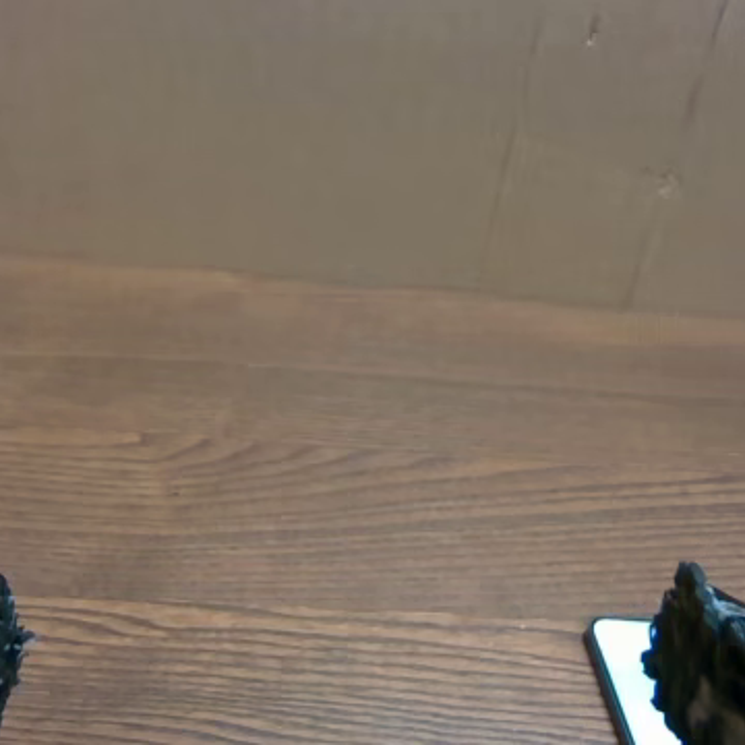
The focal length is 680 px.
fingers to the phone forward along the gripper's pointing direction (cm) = 14.7
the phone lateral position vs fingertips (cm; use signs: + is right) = 12.1
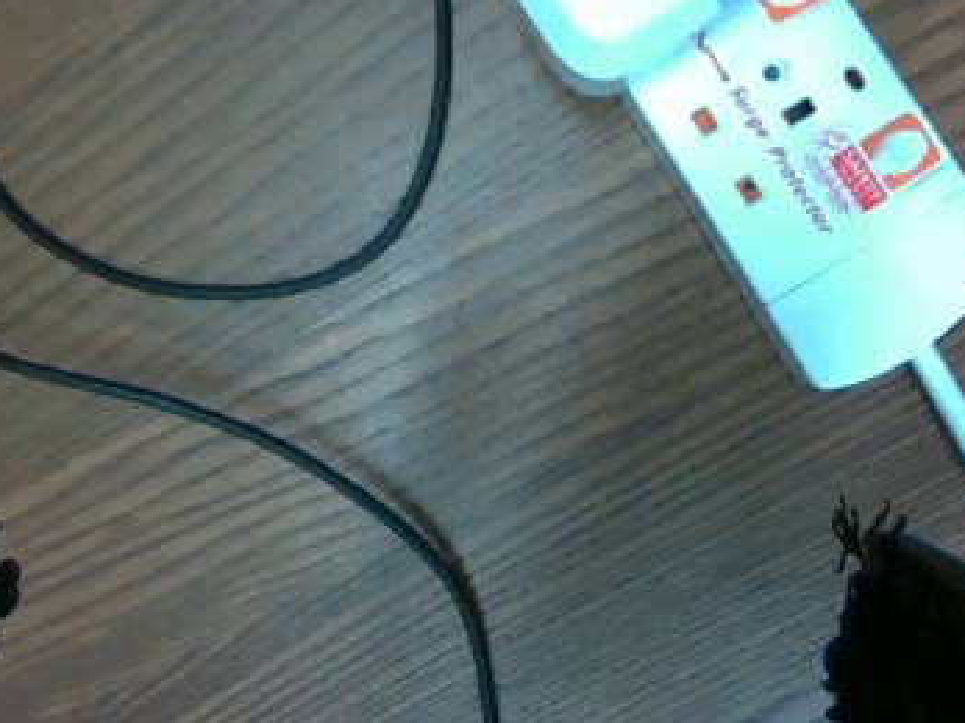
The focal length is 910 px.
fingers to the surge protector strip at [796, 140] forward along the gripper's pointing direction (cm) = 16.3
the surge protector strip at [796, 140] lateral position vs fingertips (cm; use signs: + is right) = 10.1
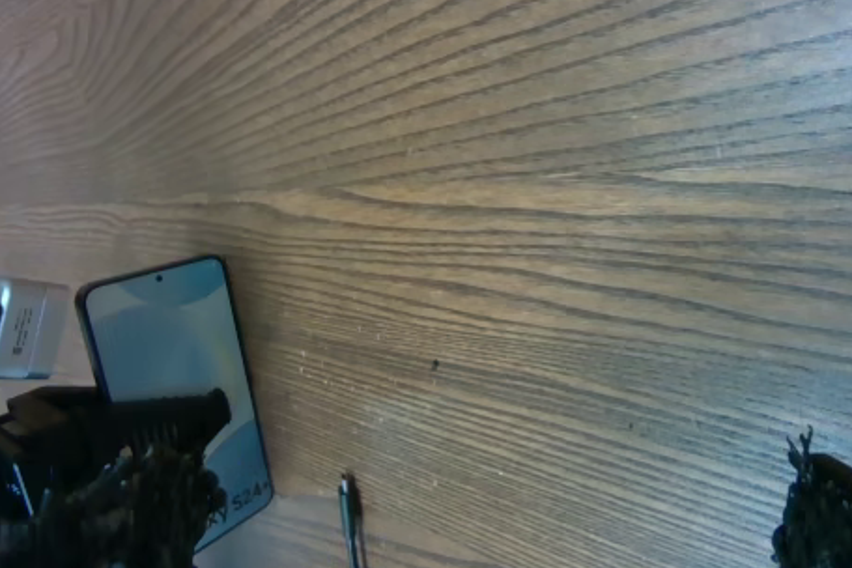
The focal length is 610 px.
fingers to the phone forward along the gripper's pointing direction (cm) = 19.7
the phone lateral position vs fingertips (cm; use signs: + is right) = -17.9
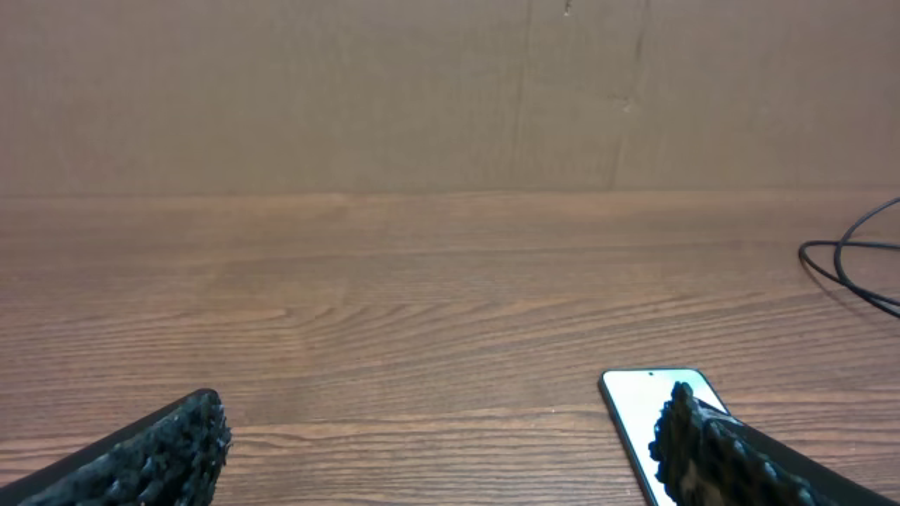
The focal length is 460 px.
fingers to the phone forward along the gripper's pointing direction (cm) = 17.2
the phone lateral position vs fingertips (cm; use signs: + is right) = 12.9
